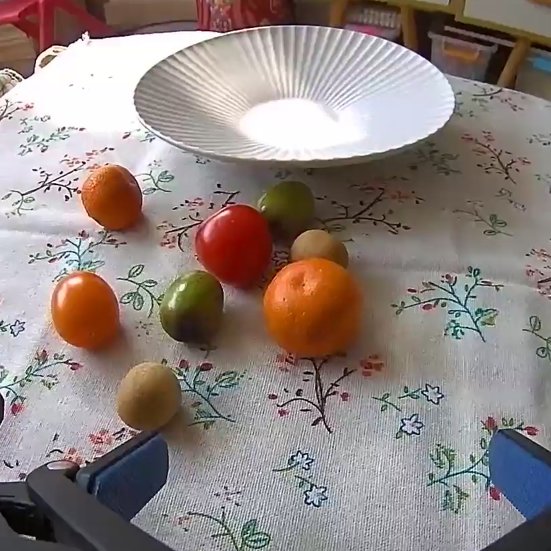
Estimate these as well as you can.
Question: Tap the orange tomato at (85, 314) on its right side, camera view. Does the orange tomato at (85, 314) end up closer or farther, relative to the green fruit at (192, 302)?
Answer: Farther

Question: Swiping on a touchscreen showing this image from the red tomato at (233, 239) straight over to the orange tomato at (85, 314), would the swipe go left or right?
Answer: Left

Question: Which way should the camera pan to bring the green fruit at (192, 302) to the middle of the frame: left or right?
Answer: Left

